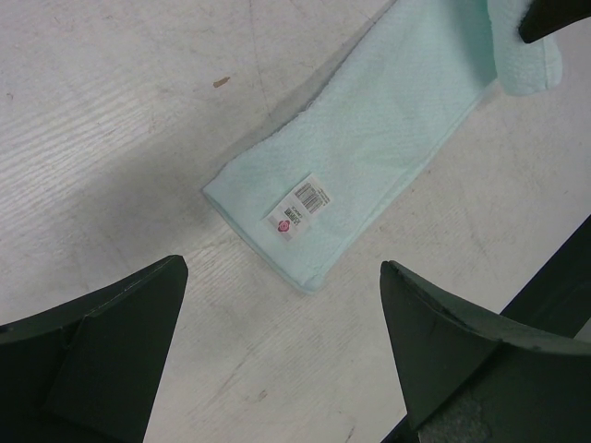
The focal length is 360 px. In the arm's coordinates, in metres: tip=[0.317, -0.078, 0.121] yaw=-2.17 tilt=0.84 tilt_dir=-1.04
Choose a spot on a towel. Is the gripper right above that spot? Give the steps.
Towel: at (305, 191)
Where the gripper would land: (220, 229)
Offset right in the picture: about 0.063 m
Offset up in the picture: about 0.025 m
Picture right, in the arm's axes = (cos(yaw), sin(yaw)) = (cos(-2.17), sin(-2.17)) = (-0.564, -0.826)
Picture up, in the arm's axes = (-sin(yaw), cos(yaw)) = (0.826, -0.564)
Move = offset right * picture right + offset up * picture up = 0.063 * (-0.564, -0.826) + 0.025 * (0.826, -0.564) = (-0.015, -0.066) m
Target = tip + move = (0.317, -0.078) + (-0.015, -0.066) = (0.302, -0.144) m
Distance to move = sqrt((-0.015)^2 + (-0.066)^2) = 0.068 m
Lined up (within 0.02 m)? 0.068 >= 0.02, so no
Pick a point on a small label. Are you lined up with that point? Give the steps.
Small label: at (292, 216)
Where the gripper would land: (220, 229)
Offset right in the picture: about 0.052 m
Offset up in the picture: about 0.007 m
Picture right, in the arm's axes = (cos(yaw), sin(yaw)) = (cos(-2.17), sin(-2.17)) = (-0.564, -0.826)
Picture up, in the arm's axes = (-sin(yaw), cos(yaw)) = (0.826, -0.564)
Move = offset right * picture right + offset up * picture up = 0.052 * (-0.564, -0.826) + 0.007 * (0.826, -0.564) = (-0.024, -0.047) m
Target = tip + move = (0.317, -0.078) + (-0.024, -0.047) = (0.293, -0.125) m
Distance to move = sqrt((-0.024)^2 + (-0.047)^2) = 0.053 m
Lined up (within 0.02 m)? 0.053 >= 0.02, so no
